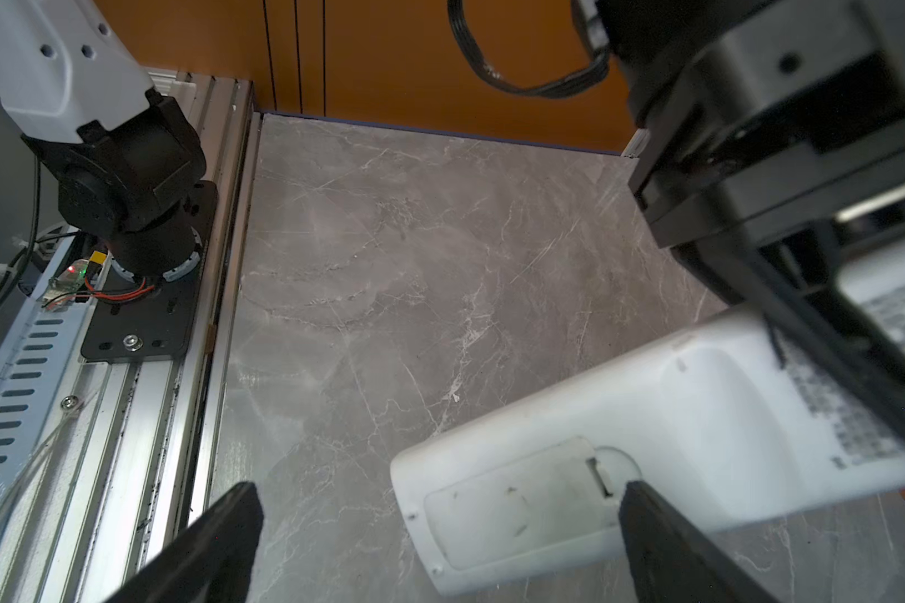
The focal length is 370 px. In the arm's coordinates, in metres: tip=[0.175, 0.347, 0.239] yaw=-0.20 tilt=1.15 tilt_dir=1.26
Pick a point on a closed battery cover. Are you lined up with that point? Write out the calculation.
Closed battery cover: at (515, 506)
Going straight down, the gripper lands at: (412, 525)
Gap right in the image ≈ 0.027 m
Gap up in the image ≈ 0.002 m
Image right, in the arm's axes = (cos(yaw), sin(yaw)) = (cos(-0.20), sin(-0.20)) = (0.980, -0.199)
Image up, in the arm's axes = (-sin(yaw), cos(yaw)) = (0.199, 0.980)
Move = gap right × image right + gap up × image up = 0.027 × (0.980, -0.199) + 0.002 × (0.199, 0.980) = (0.027, -0.003) m
Target = tip + move = (0.175, 0.347) + (0.027, -0.003) = (0.202, 0.344) m
Distance to move = √(0.027² + (-0.003)²) = 0.027 m
Lined up (within 0.02 m)? 0.027 ≥ 0.02, so no
